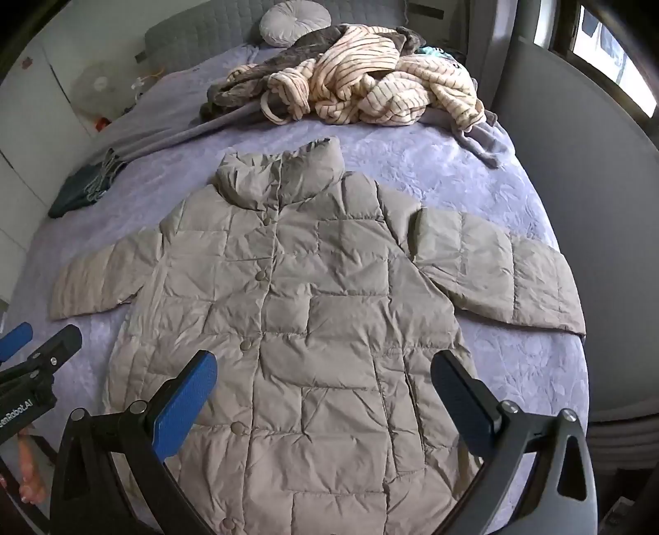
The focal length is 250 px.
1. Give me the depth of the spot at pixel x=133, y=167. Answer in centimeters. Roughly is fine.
56 centimetres
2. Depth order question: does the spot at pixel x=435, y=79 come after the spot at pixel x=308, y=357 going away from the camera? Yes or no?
yes
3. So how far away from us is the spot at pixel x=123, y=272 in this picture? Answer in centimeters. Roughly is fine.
36 centimetres
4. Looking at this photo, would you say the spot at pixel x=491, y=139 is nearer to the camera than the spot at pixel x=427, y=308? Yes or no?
no
